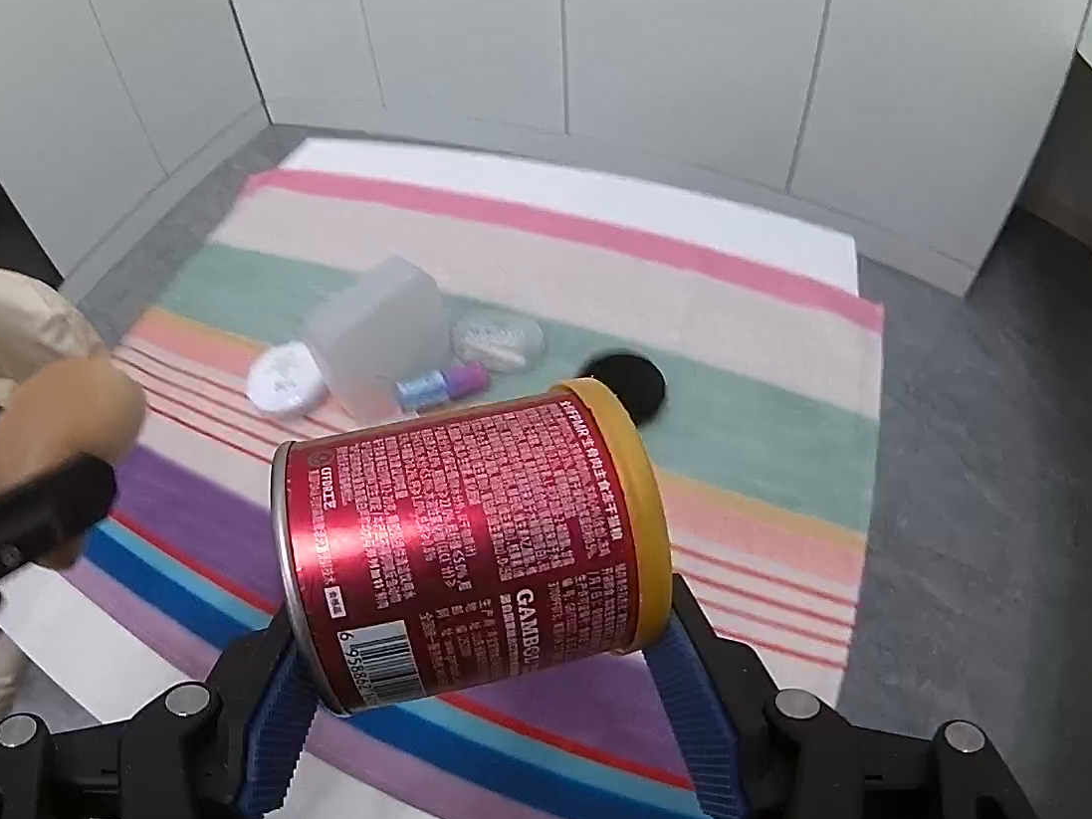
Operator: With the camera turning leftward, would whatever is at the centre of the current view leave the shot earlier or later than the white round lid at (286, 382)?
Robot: Earlier.
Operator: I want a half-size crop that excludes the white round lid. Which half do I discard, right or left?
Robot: Left.
